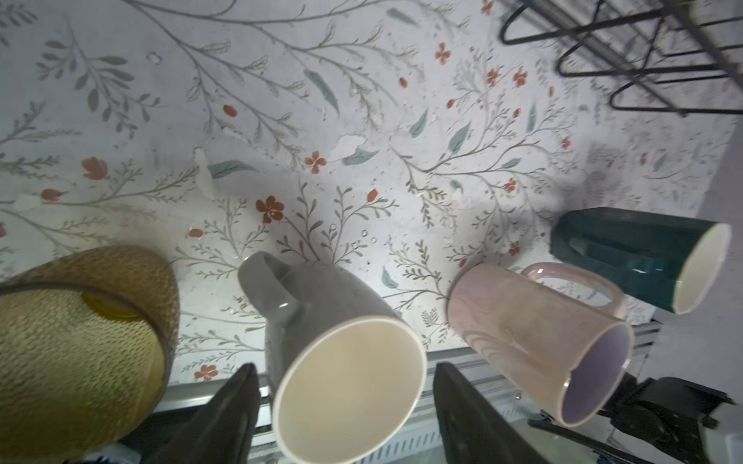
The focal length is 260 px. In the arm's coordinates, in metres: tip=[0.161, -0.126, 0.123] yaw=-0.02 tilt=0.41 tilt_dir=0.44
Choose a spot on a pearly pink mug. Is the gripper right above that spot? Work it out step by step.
Pearly pink mug: pixel (558, 343)
Going straight down, the gripper lands at: (330, 342)
Offset right in the image ≈ 0.172 m
Offset up in the image ≈ -0.053 m
Image right, in the arm's axes = (cos(yaw), sin(yaw)) = (cos(-0.02), sin(-0.02)) = (1.000, -0.020)
Image up, in the arm's axes = (-sin(yaw), cos(yaw)) = (0.020, 1.000)
Move = offset right × image right + offset up × image up = 0.172 × (1.000, -0.020) + (-0.053) × (0.020, 1.000) = (0.171, -0.056) m
Goal = tip + move = (0.161, -0.126) + (0.171, -0.056) = (0.332, -0.182) m
Distance to move = √(0.171² + (-0.056)²) = 0.180 m
Lined up (within 0.02 m)? 0.180 ≥ 0.02, so no
